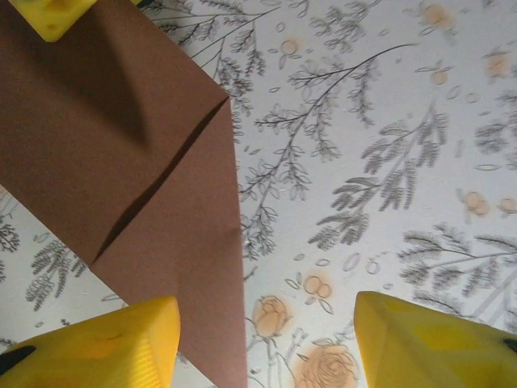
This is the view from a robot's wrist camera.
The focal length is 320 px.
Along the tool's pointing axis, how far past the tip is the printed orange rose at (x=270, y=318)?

4.0 cm.

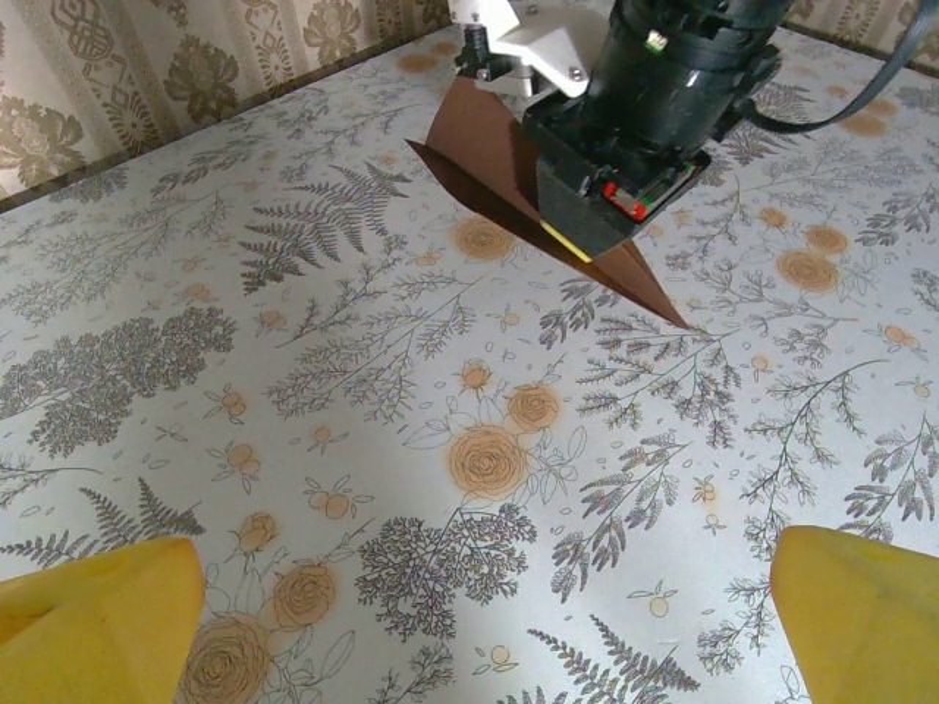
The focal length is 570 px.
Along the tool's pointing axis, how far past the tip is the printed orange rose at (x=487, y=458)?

17.4 cm.

